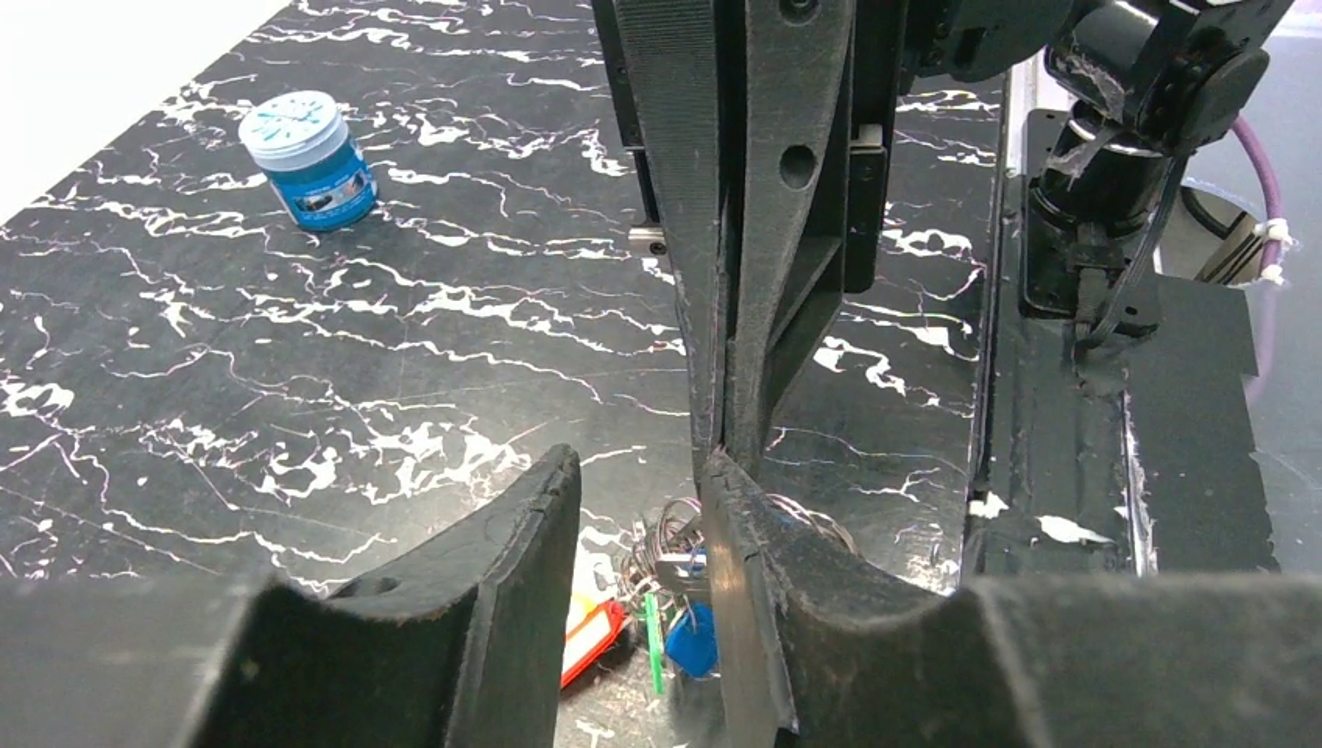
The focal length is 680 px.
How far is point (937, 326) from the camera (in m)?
0.382
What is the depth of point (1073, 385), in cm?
35.3
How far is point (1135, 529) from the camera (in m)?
0.302
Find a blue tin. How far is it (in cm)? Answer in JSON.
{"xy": [295, 139], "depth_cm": 42.5}
